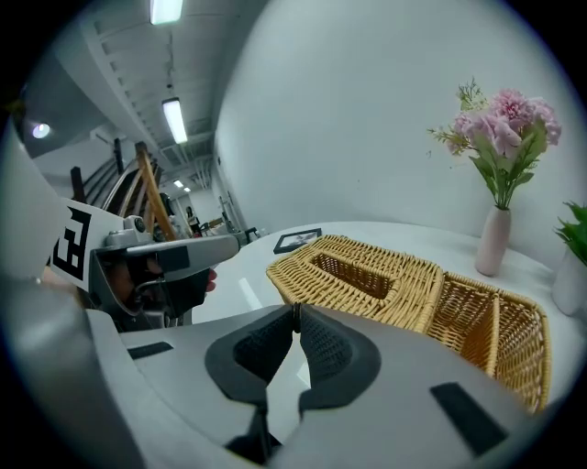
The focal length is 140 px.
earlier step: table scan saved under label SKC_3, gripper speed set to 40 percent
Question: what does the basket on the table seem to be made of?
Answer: woven wicker or rattan

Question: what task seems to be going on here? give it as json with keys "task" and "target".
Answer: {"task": "handling or tidying things on a table with grippers", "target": "probably the woven basket"}

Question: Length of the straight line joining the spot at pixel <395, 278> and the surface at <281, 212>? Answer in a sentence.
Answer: In the real scene, the spot at pixel <395, 278> and the surface at <281, 212> are separated by 1073 millimetres, point to point.

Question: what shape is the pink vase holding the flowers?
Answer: it's a slim, rounded bottle-like shape that narrows toward the top.

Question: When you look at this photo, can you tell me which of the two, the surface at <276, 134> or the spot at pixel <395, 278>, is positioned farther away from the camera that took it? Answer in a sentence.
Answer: Of the surface at <276, 134> and the spot at pixel <395, 278>, the camera is farther from the surface at <276, 134>.

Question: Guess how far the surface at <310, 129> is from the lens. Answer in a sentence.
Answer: The distance between the camera and the surface at <310, 129> comes out to 549 millimetres.

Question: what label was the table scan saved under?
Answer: the table scan was saved under label SKC_3.

